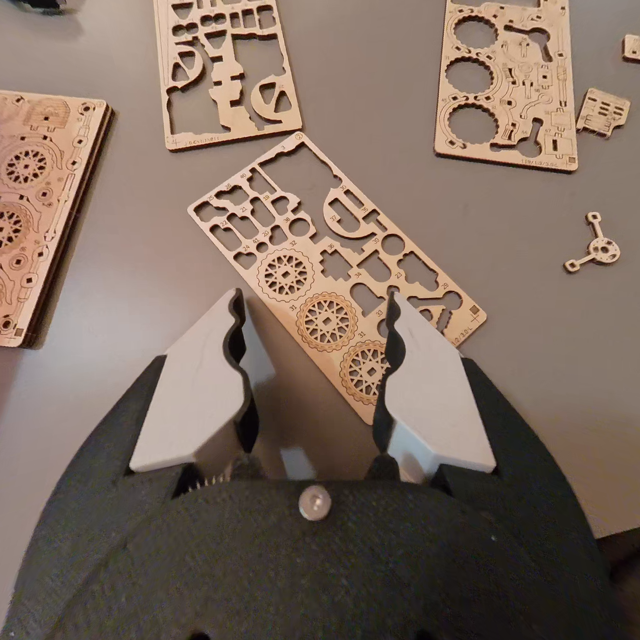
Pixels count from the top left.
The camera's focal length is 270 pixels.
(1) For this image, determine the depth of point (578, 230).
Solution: about 16.3 cm
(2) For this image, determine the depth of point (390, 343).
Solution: about 10.8 cm
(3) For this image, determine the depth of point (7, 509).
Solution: about 13.1 cm
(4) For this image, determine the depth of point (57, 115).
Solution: about 17.6 cm
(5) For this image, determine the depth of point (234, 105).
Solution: about 18.5 cm
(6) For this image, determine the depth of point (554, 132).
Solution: about 17.6 cm
